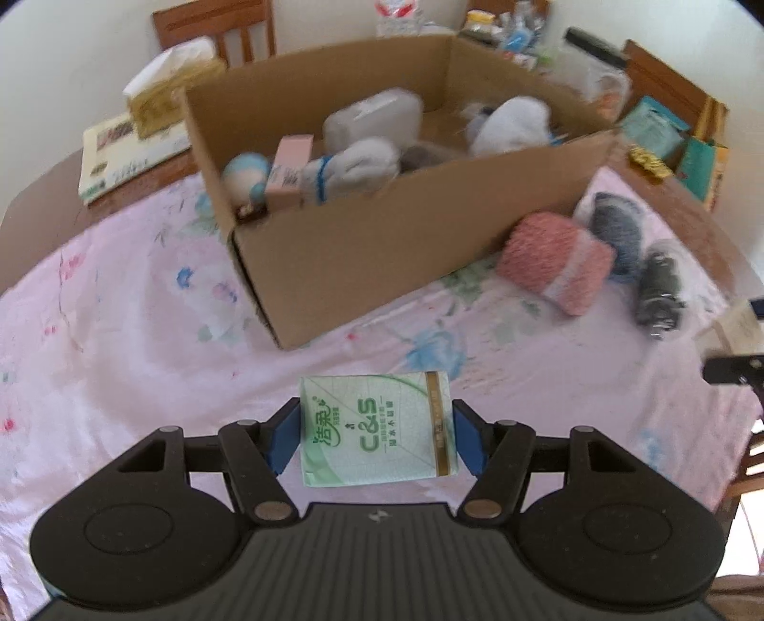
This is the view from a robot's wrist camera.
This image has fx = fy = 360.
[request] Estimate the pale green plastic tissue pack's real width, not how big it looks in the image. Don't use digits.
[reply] Fifty-four millimetres.
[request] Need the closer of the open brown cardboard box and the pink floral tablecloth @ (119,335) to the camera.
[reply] The open brown cardboard box.
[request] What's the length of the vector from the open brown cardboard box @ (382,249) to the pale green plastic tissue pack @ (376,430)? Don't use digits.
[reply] Ninety-four millimetres.
